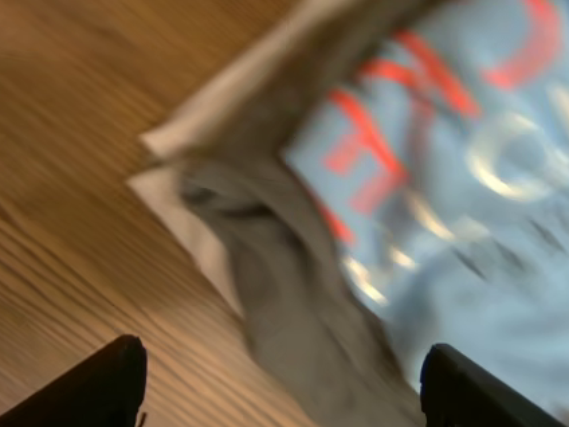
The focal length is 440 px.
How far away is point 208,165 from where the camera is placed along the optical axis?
222 millimetres

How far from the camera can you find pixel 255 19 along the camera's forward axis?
0.953ft

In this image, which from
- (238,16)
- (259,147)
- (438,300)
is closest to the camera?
(438,300)

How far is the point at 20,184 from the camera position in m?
0.258

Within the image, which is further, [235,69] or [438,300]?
[235,69]

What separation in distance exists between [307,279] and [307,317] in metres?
0.023

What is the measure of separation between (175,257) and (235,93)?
11.0 cm

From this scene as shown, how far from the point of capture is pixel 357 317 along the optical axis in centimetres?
23.4

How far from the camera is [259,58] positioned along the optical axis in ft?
0.926

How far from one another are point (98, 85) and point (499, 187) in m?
0.235

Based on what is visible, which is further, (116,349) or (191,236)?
(191,236)

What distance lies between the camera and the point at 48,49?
26.5 centimetres

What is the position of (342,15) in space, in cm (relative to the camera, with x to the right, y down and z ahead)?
(3.9, -13.2, 28.7)

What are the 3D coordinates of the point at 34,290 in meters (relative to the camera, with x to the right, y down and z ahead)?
(-0.147, 0.045, 0.257)

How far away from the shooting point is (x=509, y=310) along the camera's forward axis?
7.37 inches

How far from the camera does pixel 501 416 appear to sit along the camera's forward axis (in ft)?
0.207

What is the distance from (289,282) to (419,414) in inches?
4.30
